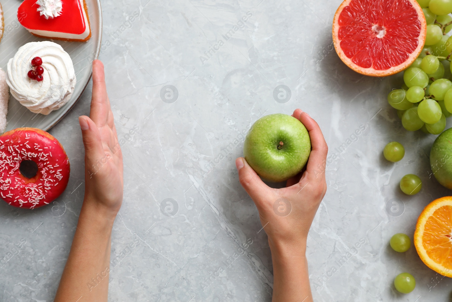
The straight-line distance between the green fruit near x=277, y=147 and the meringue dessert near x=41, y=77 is 28.5 centimetres.
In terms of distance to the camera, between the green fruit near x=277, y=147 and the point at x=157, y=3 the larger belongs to the point at x=157, y=3.
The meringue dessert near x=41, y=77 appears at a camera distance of 38.0 centimetres.
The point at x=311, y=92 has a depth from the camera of 43.5 centimetres.
